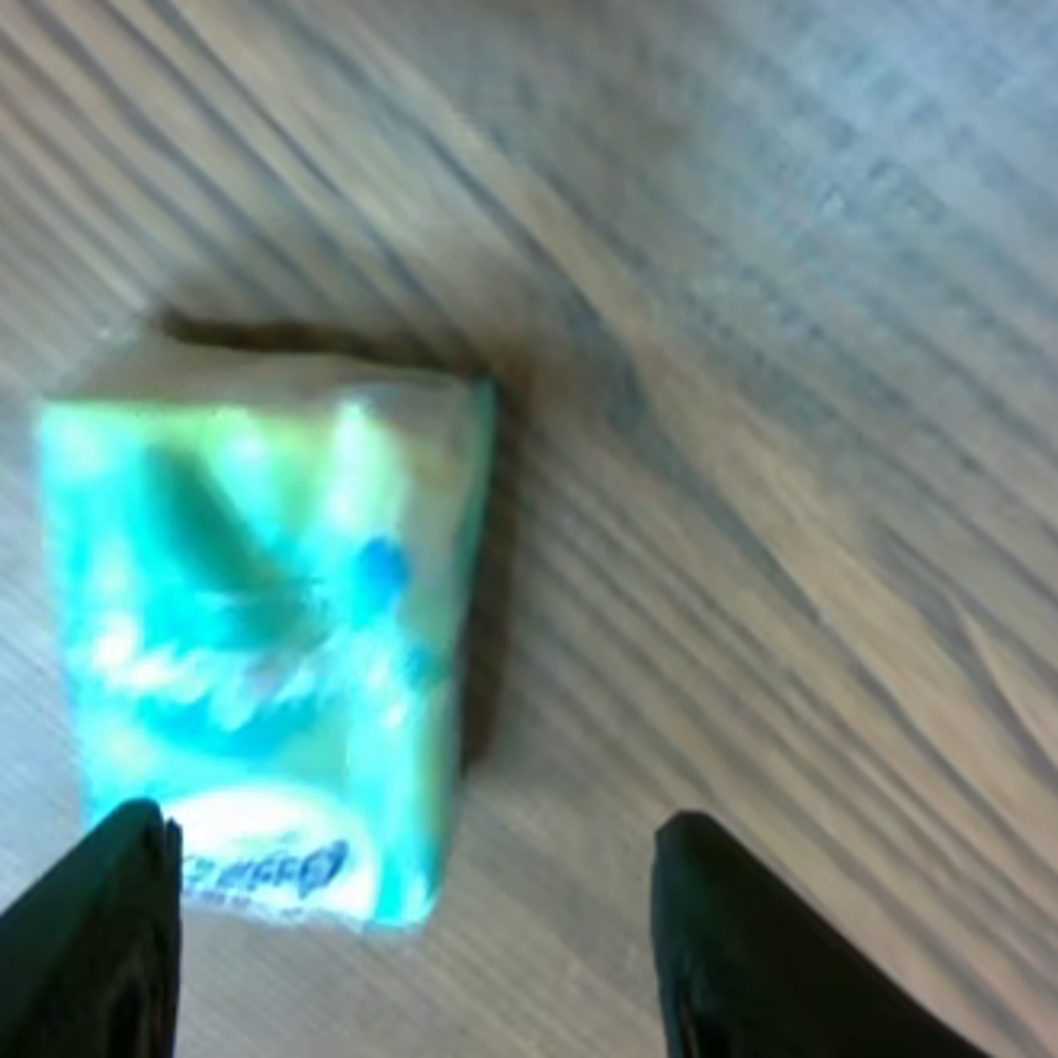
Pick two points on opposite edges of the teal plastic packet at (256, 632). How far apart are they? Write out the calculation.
Physical span ≈ 4.8 cm
Edge pixels: (58, 612), (457, 654)
Span in pixels = sqrt((457 - 58)^2 + (654 - 612)^2) = 401 px
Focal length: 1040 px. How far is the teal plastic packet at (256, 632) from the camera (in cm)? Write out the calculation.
Distance from the camera = focal length * physical span / span in pixels = 1040 * 4.8 / 401 = 12.4 cm
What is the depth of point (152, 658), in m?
0.124
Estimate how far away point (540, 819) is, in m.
0.162
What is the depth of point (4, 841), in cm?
17.8
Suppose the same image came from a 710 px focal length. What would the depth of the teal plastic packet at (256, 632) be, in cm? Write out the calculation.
Distance from the camera = focal length * physical span / span in pixels = 710 * 4.8 / 401 = 8.5 cm
